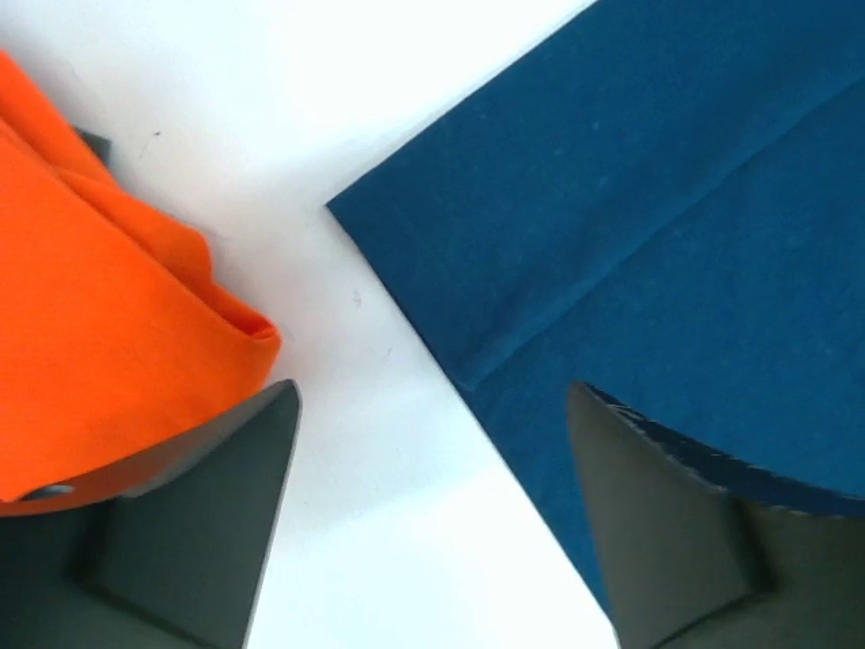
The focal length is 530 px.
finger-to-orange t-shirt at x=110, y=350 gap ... 11cm
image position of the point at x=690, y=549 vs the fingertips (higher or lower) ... lower
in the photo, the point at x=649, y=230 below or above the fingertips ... above
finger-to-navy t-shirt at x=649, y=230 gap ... 13cm
